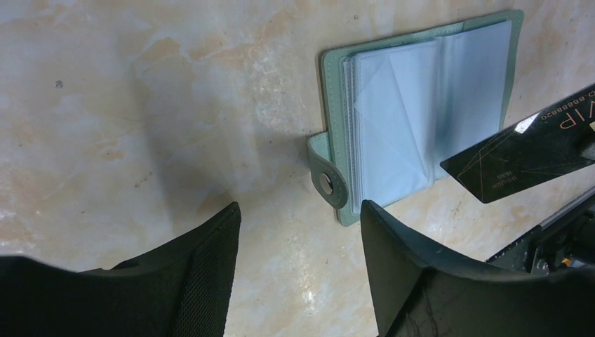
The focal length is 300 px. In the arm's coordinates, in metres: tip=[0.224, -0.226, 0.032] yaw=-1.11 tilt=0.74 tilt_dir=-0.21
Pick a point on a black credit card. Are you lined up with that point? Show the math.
Black credit card: pixel (533, 152)
Where the gripper would land, going straight down: (284, 194)
Offset right in the picture ≈ 0.130 m
Offset up in the picture ≈ 0.021 m
Picture right, in the arm's axes = (cos(yaw), sin(yaw)) = (cos(-1.11), sin(-1.11)) = (0.445, -0.896)
Picture up, in the arm's axes = (-sin(yaw), cos(yaw)) = (0.896, 0.445)
Move = offset right × picture right + offset up × picture up = 0.130 × (0.445, -0.896) + 0.021 × (0.896, 0.445) = (0.077, -0.107) m
Goal = tip + move = (0.224, -0.226) + (0.077, -0.107) = (0.301, -0.333) m
Distance to move = √(0.077² + (-0.107)²) = 0.132 m
Lined up (within 0.02 m)? 0.132 ≥ 0.02, so no
